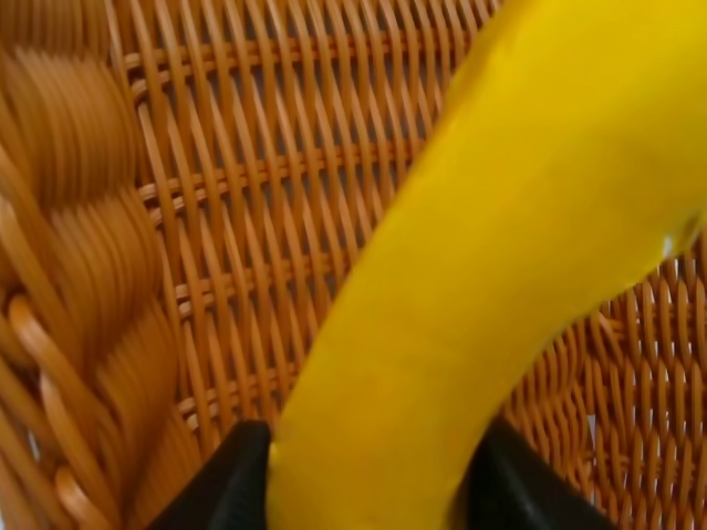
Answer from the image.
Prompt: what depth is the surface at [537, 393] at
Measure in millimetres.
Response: 228

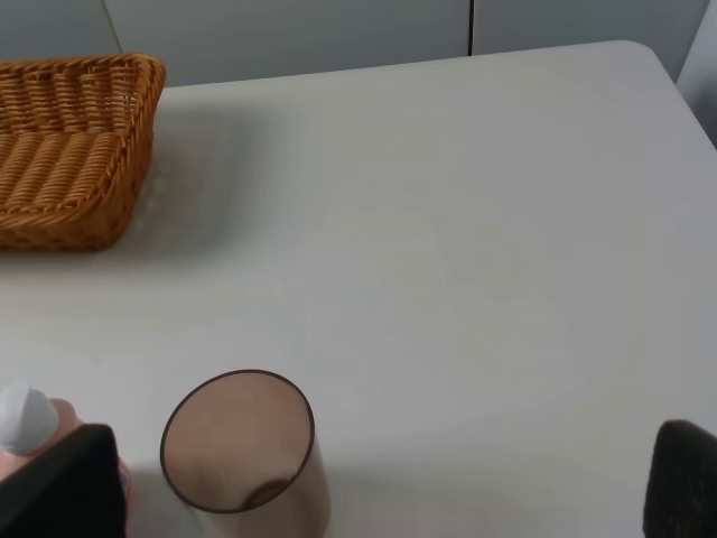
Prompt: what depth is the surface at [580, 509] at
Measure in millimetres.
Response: 355

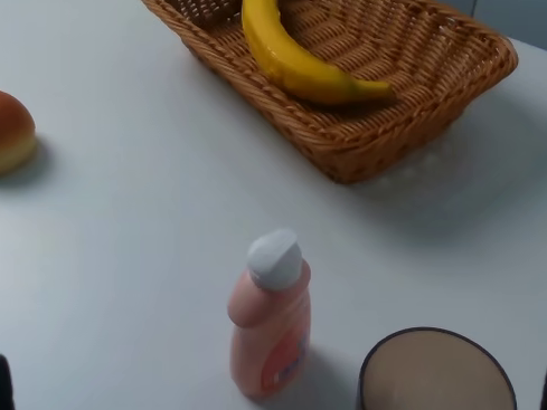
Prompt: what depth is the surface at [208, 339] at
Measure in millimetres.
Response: 419

